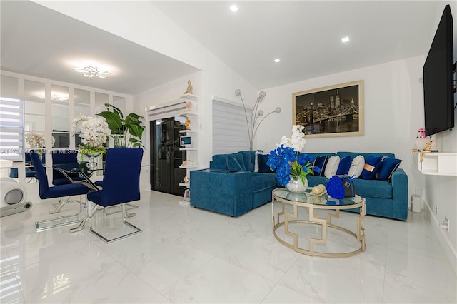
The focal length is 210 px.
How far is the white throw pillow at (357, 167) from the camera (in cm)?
339.8
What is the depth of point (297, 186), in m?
2.375
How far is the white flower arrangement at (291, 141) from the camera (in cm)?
230.3
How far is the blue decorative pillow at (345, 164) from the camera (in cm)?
362.9
